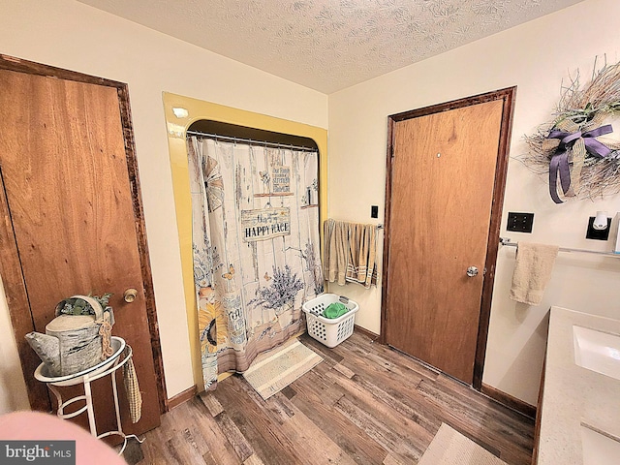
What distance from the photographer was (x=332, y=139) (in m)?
2.44

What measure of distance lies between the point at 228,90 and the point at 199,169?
1.94ft

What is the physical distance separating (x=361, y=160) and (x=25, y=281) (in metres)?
2.24

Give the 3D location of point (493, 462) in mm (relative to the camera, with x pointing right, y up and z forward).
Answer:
(985, -1235, 1354)

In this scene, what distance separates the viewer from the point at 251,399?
1771 millimetres

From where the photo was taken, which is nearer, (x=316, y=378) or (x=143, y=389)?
(x=143, y=389)

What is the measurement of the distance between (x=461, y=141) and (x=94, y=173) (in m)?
2.16

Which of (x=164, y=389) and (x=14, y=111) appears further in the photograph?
(x=164, y=389)

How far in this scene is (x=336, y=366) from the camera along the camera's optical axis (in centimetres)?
209

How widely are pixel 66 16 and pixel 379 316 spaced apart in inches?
109

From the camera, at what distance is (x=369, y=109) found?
83.6 inches

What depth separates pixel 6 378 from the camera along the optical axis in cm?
112

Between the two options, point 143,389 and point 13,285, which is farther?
point 143,389

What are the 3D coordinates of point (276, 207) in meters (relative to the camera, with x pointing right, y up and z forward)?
(-0.28, 0.21, 2.12)

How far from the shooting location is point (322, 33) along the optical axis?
1.45m

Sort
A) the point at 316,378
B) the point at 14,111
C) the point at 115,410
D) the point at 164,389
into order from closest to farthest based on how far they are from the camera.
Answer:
the point at 14,111 → the point at 115,410 → the point at 164,389 → the point at 316,378

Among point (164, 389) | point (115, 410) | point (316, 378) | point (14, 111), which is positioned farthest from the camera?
point (316, 378)

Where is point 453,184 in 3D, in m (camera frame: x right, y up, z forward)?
(1.00, 0.33, 1.75)

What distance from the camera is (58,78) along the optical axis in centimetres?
115

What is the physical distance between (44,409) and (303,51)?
2.42 meters

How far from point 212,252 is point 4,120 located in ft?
3.68

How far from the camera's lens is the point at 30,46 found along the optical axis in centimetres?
109

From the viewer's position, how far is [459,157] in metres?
1.71
